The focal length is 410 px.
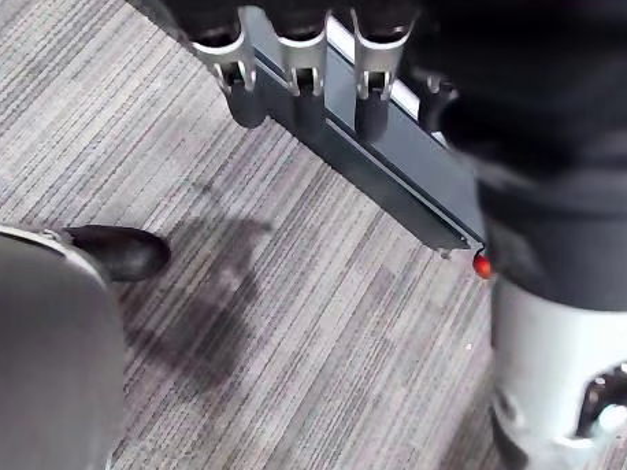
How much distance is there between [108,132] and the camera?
22.08 inches

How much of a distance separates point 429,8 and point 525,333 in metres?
0.067

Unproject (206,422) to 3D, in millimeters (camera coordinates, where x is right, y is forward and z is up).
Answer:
(-142, 580, -252)

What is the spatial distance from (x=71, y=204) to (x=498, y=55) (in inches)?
23.21

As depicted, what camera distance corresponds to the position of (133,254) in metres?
0.529

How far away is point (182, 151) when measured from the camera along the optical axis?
1.915 ft

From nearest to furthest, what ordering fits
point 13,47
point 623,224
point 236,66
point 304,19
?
point 623,224 → point 304,19 → point 236,66 → point 13,47

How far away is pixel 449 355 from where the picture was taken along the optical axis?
66.8 cm

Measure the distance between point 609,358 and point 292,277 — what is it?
54.1 centimetres

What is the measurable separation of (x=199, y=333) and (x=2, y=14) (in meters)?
0.458

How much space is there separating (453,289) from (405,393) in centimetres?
18.4

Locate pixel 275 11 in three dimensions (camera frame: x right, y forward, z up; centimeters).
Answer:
(-0.8, 8.8, 4.7)

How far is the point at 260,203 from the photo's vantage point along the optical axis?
607 mm

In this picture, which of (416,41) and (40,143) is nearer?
(416,41)

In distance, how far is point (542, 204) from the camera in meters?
0.065

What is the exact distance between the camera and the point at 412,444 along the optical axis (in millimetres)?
646

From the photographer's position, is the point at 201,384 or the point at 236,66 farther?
the point at 201,384

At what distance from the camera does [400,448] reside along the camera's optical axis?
0.641m

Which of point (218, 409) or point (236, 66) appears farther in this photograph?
point (218, 409)

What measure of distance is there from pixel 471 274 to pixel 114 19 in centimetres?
64.2

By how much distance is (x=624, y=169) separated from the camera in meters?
0.056

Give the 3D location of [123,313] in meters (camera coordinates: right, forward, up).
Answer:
(-0.240, 0.561, -0.099)

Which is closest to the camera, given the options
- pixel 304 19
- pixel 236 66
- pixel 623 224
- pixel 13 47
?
pixel 623 224
